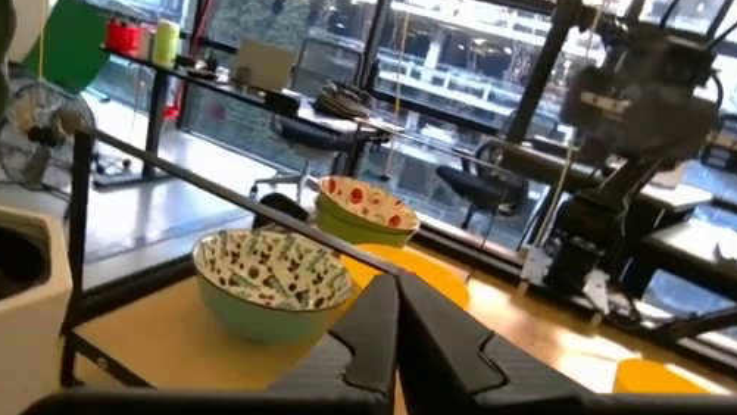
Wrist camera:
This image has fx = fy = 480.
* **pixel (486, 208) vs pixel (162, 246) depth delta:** 0.85 metres
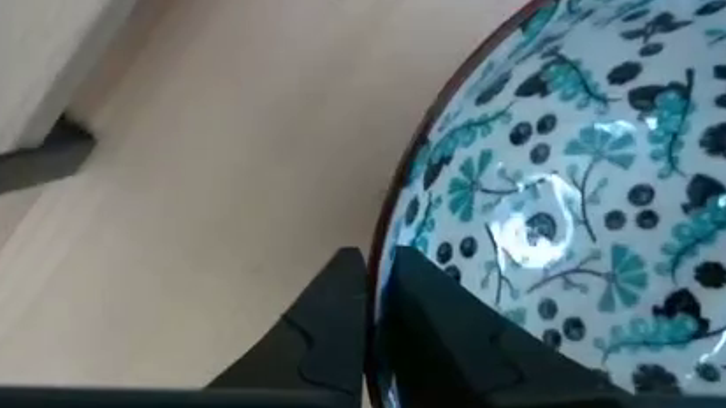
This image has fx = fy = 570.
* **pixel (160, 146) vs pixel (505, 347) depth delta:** 0.07 metres
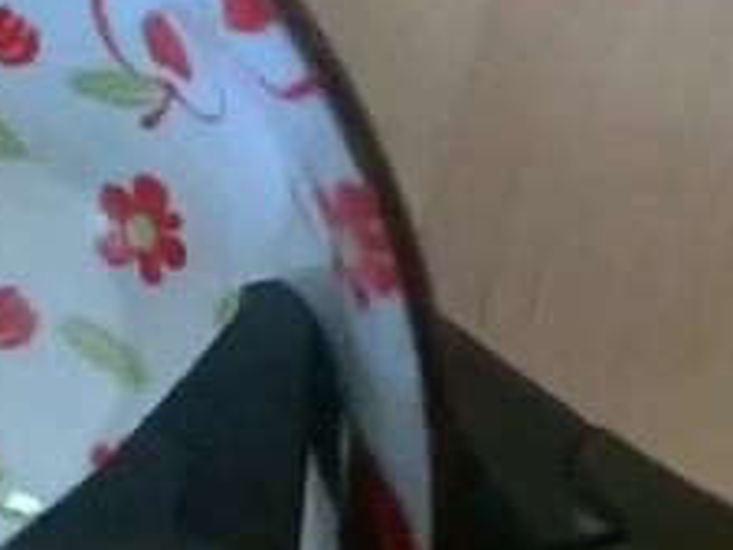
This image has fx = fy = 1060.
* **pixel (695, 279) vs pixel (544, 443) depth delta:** 0.04 metres
